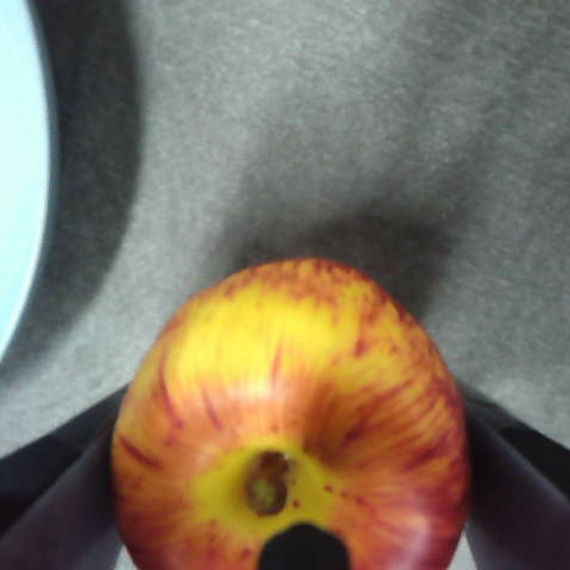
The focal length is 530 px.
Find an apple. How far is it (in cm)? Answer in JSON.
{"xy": [292, 400], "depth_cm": 8.2}
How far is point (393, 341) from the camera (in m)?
0.09
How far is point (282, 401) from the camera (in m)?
0.08
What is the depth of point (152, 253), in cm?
14.7
